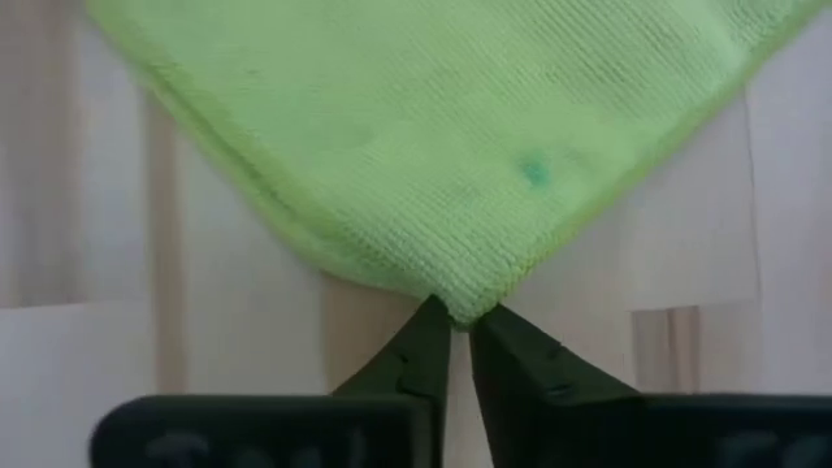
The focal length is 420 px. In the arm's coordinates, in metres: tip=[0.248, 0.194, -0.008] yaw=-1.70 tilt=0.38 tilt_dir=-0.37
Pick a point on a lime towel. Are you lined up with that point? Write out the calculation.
Lime towel: at (429, 129)
Going straight down, the gripper lands at: (452, 302)
Error right in the picture: about -0.007 m
Error up in the picture: about 0.046 m
Picture right, in the arm's axes = (cos(yaw), sin(yaw)) = (cos(-1.70), sin(-1.70)) = (-0.129, -0.992)
Picture up, in the arm's axes = (-sin(yaw), cos(yaw)) = (0.992, -0.129)
Move = error right * picture right + error up * picture up = -0.007 * (-0.129, -0.992) + 0.046 * (0.992, -0.129) = (0.047, 0.001) m
New position = tip + move = (0.248, 0.194) + (0.047, 0.001) = (0.295, 0.195) m
Distance to move = sqrt(0.047^2 + 0.001^2) = 0.047 m
Lined up (within 0.02 m)? 0.047 >= 0.02, so no
